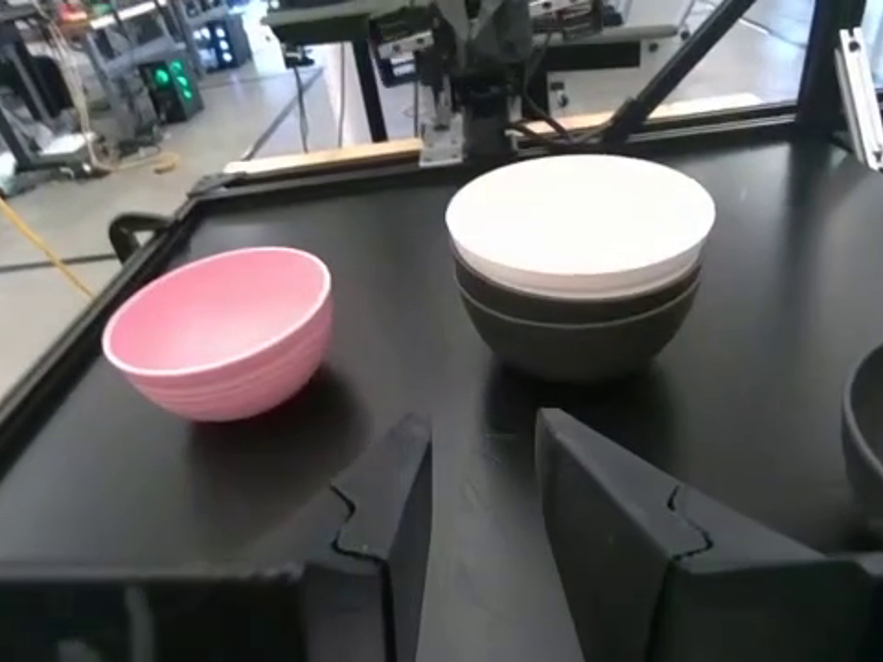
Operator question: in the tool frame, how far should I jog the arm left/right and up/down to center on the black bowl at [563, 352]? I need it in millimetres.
Right 63 millimetres, then down 67 millimetres
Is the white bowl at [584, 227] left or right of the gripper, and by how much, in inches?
Right 3.3 inches
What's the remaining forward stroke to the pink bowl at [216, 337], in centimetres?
33.2 centimetres
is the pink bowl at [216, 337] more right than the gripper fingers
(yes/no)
No
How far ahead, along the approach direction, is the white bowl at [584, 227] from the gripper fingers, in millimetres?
273 millimetres
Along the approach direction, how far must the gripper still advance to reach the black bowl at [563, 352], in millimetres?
216 millimetres
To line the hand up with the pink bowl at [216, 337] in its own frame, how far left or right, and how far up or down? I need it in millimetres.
Left 177 millimetres, then down 100 millimetres
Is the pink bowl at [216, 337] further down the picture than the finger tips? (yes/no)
No
